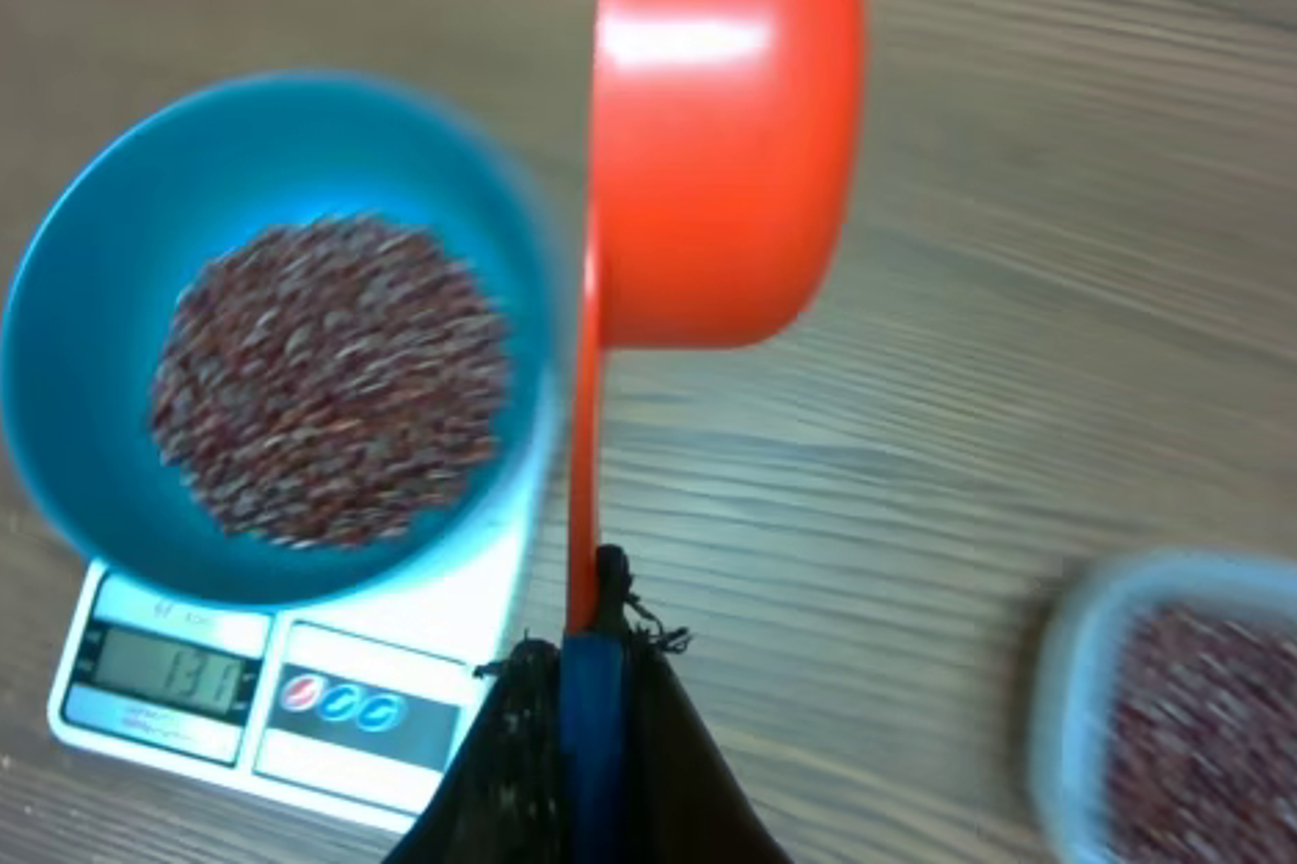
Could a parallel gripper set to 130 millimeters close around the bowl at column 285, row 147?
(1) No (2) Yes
1

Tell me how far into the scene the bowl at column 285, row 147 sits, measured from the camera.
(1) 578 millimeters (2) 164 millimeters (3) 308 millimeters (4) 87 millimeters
3

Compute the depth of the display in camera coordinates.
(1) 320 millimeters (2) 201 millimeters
1

